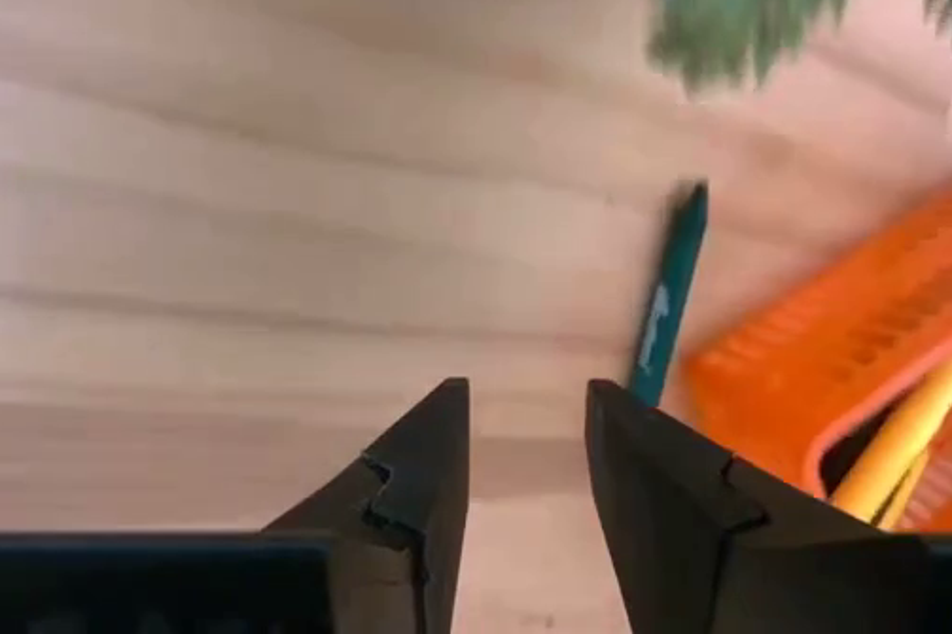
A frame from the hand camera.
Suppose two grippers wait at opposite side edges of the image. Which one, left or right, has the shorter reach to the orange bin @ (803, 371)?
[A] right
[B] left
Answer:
[A]
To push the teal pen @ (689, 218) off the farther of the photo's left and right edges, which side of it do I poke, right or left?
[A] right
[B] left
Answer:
[A]
